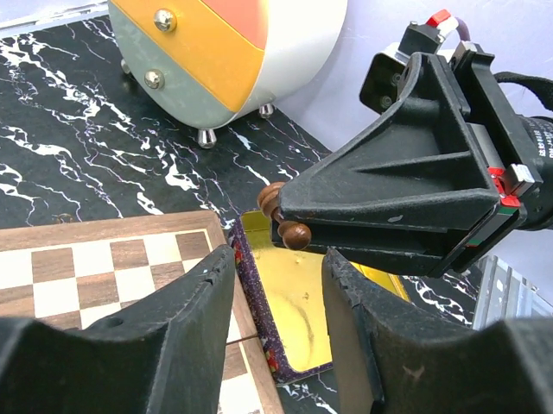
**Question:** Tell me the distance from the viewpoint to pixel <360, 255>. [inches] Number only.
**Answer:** 6.4

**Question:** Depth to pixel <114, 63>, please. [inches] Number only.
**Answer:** 20.6

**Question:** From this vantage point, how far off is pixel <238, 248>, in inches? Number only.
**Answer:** 15.0

